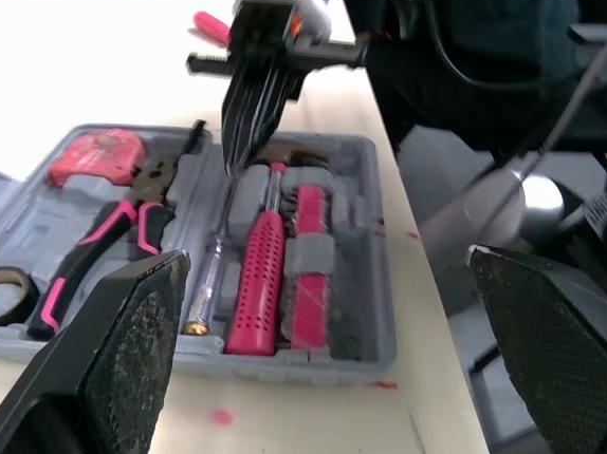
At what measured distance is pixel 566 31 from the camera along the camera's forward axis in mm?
781

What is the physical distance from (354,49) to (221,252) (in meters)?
0.14

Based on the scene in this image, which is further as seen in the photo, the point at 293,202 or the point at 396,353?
the point at 293,202

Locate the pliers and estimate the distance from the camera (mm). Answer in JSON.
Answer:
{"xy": [88, 254], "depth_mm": 236}

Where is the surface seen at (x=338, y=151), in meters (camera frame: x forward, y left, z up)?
(0.315, -0.027, 0.057)

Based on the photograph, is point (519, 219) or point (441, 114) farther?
point (441, 114)

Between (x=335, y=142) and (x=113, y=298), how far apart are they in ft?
0.86

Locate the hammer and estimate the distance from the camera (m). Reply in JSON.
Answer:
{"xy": [259, 284], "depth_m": 0.224}

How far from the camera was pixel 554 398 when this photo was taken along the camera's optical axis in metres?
0.07

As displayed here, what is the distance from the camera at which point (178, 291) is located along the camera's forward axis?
0.09m

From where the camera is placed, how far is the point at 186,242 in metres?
0.24

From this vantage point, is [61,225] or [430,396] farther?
[61,225]

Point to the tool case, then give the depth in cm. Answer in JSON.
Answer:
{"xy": [25, 212], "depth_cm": 26.5}

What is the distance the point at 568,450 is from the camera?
0.07 m

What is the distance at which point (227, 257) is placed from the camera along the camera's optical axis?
24.7 cm

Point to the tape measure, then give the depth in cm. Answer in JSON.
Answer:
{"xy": [95, 156], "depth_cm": 30.0}

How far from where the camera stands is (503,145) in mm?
913

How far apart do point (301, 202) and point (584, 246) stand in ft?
0.71

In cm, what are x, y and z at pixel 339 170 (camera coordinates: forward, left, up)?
(30.9, -2.7, 4.2)

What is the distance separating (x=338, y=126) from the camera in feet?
1.20

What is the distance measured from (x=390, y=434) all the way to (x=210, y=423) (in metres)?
0.08
